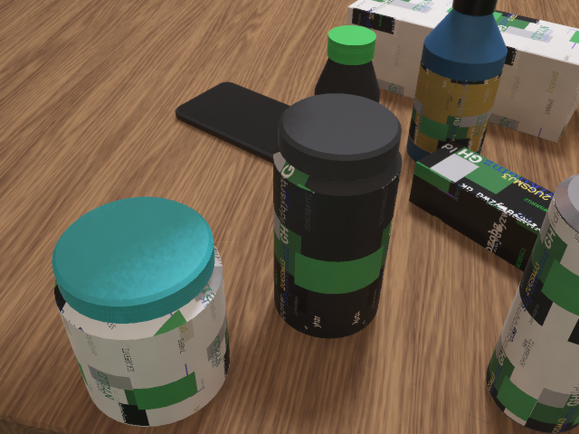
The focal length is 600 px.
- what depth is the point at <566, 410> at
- 29.0 cm
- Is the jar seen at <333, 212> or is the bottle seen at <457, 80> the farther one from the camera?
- The bottle
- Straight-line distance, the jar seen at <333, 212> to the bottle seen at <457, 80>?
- 20.1 cm
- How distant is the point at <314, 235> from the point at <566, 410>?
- 14.8 cm
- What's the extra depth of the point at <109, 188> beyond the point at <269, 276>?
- 6.8 cm
